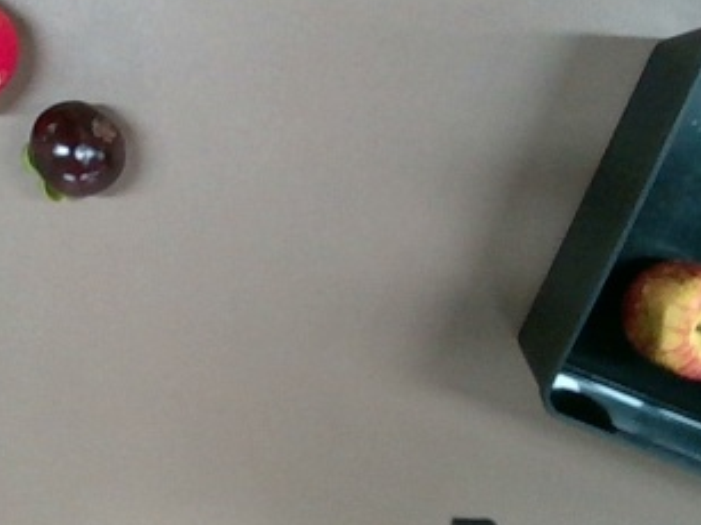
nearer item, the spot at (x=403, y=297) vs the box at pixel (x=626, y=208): The box at pixel (x=626, y=208)
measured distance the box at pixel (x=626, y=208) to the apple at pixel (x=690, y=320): 0.09 m
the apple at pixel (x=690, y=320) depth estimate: 0.55 m
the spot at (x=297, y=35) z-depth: 0.57 m
